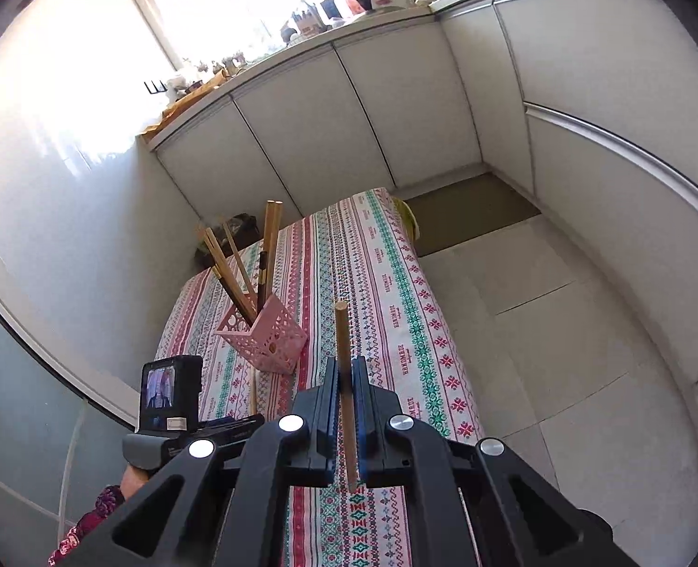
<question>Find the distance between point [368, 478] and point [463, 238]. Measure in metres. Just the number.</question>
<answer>0.926</answer>
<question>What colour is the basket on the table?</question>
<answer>The basket is pink.</answer>
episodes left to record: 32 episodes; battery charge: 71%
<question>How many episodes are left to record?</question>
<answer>There are 32 episodes left to record.</answer>
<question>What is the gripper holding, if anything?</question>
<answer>The gripper is holding a thin wooden stick between its fingers.</answer>
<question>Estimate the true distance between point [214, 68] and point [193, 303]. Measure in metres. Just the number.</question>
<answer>1.344</answer>
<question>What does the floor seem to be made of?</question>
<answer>The floor seems to be made of tiles.</answer>
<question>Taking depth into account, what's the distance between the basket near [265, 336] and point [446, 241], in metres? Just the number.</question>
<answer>0.736</answer>
